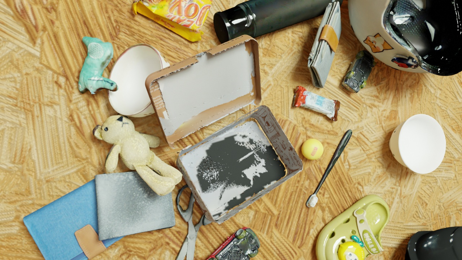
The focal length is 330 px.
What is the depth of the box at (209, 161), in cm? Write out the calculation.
Endpoints: (191, 56), (252, 203)
Real span ≈ 25.5 cm
Apparent span = √((252 − 191)² + (203 − 56)²) = 159 px
Distance = focal length × real span ÷ apparent span = 330 × 25.5 ÷ 159 = 52.9 cm
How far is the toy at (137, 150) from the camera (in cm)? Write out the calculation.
Endpoints: (92, 130), (177, 184)
Real span ≈ 15.6 cm
Apparent span = √((177 − 92)² + (184 − 130)²) = 101 px
Distance = focal length × real span ÷ apparent span = 330 × 15.6 ÷ 101 = 51.0 cm
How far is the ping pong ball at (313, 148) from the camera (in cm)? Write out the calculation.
Endpoints: (300, 148), (323, 148)
Real span ≈ 4.3 cm
Apparent span = 323 − 300 = 23 px
Distance = focal length × real span ÷ apparent span = 330 × 4.3 ÷ 23 = 61.7 cm
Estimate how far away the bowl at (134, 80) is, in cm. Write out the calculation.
Endpoints: (146, 44), (123, 115)
Real span ≈ 11.8 cm
Apparent span = √((146 − 123)² + (115 − 44)²) = 75 px
Distance = focal length × real span ÷ apparent span = 330 × 11.8 ÷ 75 = 51.9 cm
